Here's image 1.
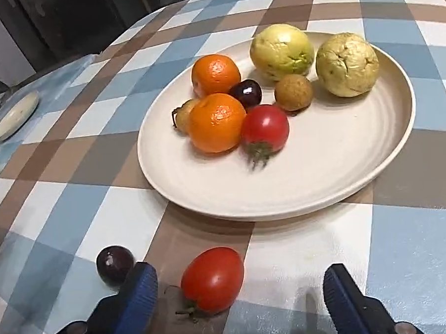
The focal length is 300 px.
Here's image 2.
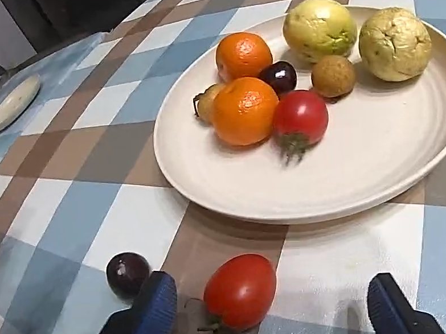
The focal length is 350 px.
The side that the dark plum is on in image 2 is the left.
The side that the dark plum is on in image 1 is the left.
